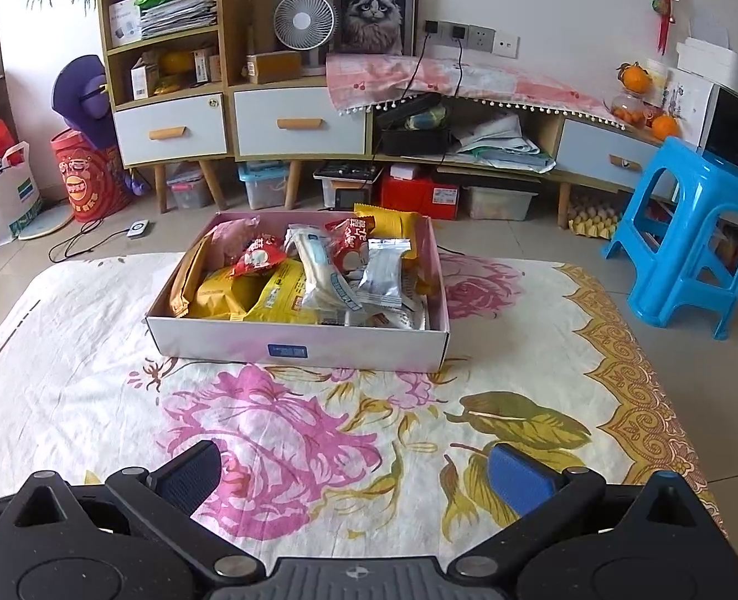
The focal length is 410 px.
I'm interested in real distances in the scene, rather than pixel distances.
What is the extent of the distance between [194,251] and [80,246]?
1106mm

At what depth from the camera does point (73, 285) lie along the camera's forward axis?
16.74 inches

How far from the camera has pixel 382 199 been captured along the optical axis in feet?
3.932

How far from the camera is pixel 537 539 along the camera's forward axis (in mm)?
58

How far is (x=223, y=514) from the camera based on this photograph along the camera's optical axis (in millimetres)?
230

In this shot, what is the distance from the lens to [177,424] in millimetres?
288

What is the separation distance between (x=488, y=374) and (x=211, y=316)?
0.240 metres

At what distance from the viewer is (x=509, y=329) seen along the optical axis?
0.384m

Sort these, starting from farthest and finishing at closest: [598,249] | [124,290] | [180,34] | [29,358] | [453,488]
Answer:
[598,249]
[180,34]
[124,290]
[29,358]
[453,488]

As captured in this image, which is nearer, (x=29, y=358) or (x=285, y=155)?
(x=29, y=358)

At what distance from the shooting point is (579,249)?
1.170 metres

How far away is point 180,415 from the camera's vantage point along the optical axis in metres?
0.295

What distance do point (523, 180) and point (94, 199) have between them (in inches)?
56.76

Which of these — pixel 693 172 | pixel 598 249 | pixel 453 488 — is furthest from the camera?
pixel 598 249

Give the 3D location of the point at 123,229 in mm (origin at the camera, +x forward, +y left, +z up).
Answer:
(1187, 810, 258)

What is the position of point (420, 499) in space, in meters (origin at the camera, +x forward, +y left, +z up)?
(0.248, -0.035, -0.131)

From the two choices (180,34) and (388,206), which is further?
(388,206)

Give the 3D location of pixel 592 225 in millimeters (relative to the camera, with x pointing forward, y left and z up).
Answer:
(1235, -753, 268)

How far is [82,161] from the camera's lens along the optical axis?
1.115 m

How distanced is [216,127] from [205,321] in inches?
37.38

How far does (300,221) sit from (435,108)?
73.8 cm

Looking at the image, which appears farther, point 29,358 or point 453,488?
point 29,358

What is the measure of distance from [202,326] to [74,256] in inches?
44.70
